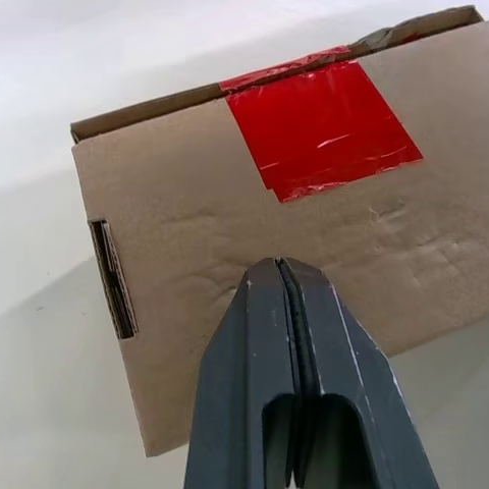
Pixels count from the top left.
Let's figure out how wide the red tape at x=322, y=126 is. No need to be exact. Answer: 45 millimeters.
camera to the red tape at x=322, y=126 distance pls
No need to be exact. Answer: 120 millimeters.
